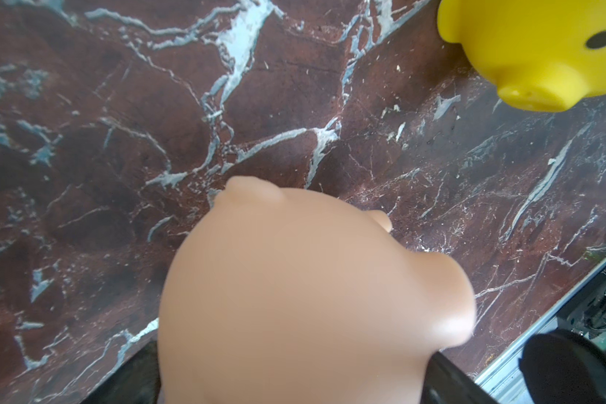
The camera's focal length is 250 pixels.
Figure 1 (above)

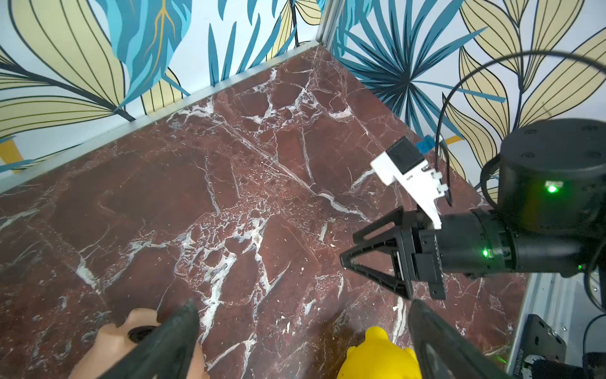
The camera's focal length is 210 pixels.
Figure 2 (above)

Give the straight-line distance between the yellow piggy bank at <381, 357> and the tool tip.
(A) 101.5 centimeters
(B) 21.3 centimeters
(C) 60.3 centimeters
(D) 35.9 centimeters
B
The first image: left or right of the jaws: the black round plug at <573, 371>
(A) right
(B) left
A
